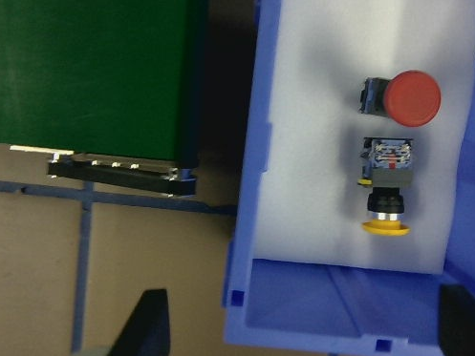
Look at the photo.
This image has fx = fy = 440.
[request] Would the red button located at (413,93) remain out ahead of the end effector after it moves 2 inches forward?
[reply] Yes
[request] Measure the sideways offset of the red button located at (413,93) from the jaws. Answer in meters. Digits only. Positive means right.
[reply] +0.086
